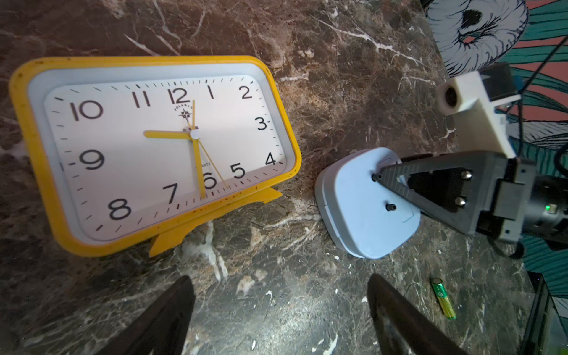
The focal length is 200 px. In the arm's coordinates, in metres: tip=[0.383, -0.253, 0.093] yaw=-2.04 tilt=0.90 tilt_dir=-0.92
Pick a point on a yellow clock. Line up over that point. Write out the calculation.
Yellow clock: at (153, 153)
Going straight down, the gripper lands at: (233, 268)
Error right in the picture ~ -0.064 m
Error up in the picture ~ 0.067 m
Picture right, in the arm's axes = (cos(yaw), sin(yaw)) = (cos(-2.04), sin(-2.04)) = (-0.452, -0.892)
Picture up, in the arm's axes = (-sin(yaw), cos(yaw)) = (0.892, -0.452)
Move = error right * picture right + error up * picture up = -0.064 * (-0.452, -0.892) + 0.067 * (0.892, -0.452) = (0.089, 0.027) m
New position = tip + move = (0.383, -0.253) + (0.089, 0.027) = (0.472, -0.226) m
Distance to move = sqrt(0.089**2 + 0.027**2) = 0.093 m
Already lined up (within 0.02 m)? 0.093 >= 0.02, so no
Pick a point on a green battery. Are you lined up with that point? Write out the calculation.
Green battery: at (443, 297)
Going straight down, the gripper lands at: (233, 268)
Error right in the picture ~ 0.290 m
Error up in the picture ~ -0.049 m
Picture right, in the arm's axes = (cos(yaw), sin(yaw)) = (cos(-2.04), sin(-2.04)) = (-0.452, -0.892)
Picture up, in the arm's axes = (-sin(yaw), cos(yaw)) = (0.892, -0.452)
Move = error right * picture right + error up * picture up = 0.290 * (-0.452, -0.892) + (-0.049) * (0.892, -0.452) = (-0.175, -0.237) m
New position = tip + move = (0.383, -0.253) + (-0.175, -0.237) = (0.208, -0.490) m
Distance to move = sqrt((-0.175)**2 + (-0.237)**2) = 0.295 m
Lined up (within 0.02 m)? 0.295 >= 0.02, so no
